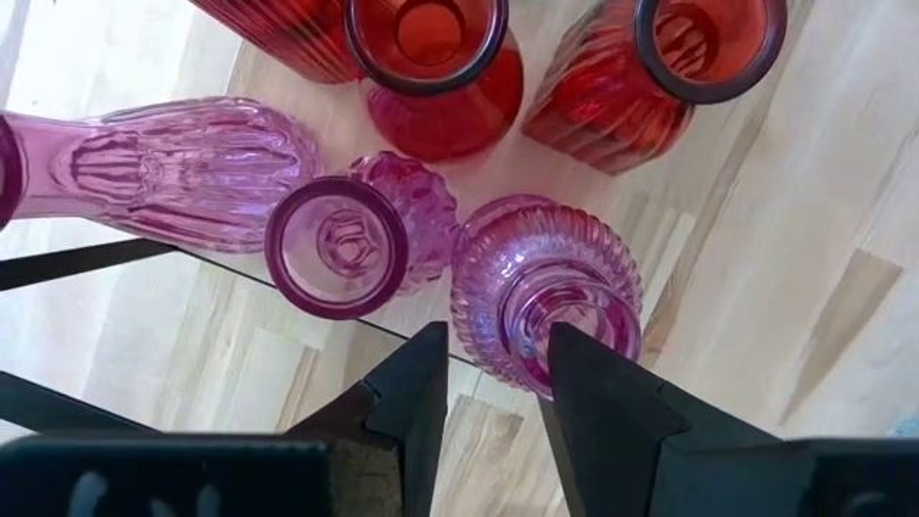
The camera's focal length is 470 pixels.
**Question:** If you tore the picture into two strips with a vertical tear separating the smaller pink vase at (345, 246) from the ribbed pink vase at (546, 287), which strip would the smaller pink vase at (345, 246) be on, the left or right strip?
A) left
B) right
**Answer:** A

**Question:** Would 'it's to the left of the ribbed pink vase at (546, 287)' be a correct hint for locating the smaller pink vase at (345, 246) in this photo?
A) no
B) yes
**Answer:** B

